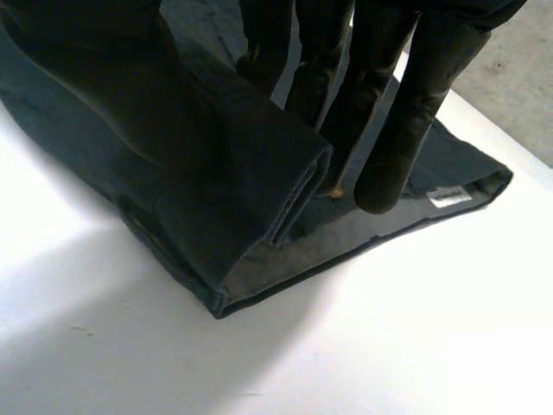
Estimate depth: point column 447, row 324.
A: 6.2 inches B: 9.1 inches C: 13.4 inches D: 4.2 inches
B: 9.1 inches
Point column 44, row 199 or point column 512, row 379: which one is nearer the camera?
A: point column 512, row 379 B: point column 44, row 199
B: point column 44, row 199
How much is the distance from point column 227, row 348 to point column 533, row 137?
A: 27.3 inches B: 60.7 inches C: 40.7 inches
A: 27.3 inches
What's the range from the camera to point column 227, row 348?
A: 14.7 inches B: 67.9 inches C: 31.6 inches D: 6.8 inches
D: 6.8 inches
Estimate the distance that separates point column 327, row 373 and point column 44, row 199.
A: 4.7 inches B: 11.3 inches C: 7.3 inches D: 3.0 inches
C: 7.3 inches
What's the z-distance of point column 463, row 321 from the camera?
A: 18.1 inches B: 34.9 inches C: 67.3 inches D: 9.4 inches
D: 9.4 inches
